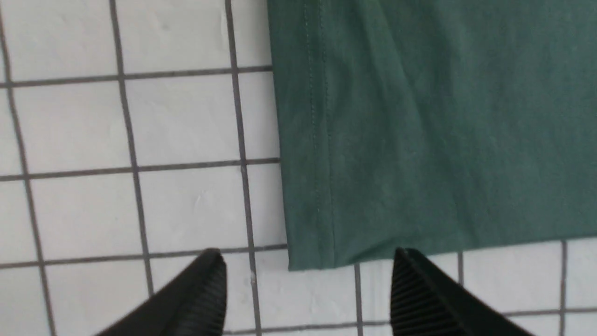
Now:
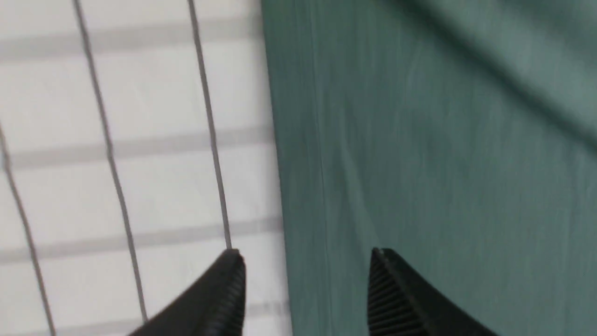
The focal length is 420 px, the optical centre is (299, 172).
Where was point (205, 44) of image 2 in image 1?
out of view
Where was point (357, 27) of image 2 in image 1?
out of view
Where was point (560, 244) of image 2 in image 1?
out of view
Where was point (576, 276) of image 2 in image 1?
out of view
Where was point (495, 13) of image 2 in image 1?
out of view
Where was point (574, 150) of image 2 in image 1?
out of view
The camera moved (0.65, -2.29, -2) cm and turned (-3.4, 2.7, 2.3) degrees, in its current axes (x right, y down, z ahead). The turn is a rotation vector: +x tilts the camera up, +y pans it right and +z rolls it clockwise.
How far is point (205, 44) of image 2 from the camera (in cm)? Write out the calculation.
Same point in image 1: out of view, so can't triangulate
Depth by eye ≈ 18.4 cm
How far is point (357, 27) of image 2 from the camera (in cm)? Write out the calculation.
Same point in image 1: out of view, so can't triangulate
Depth by eye ≈ 18.7 cm
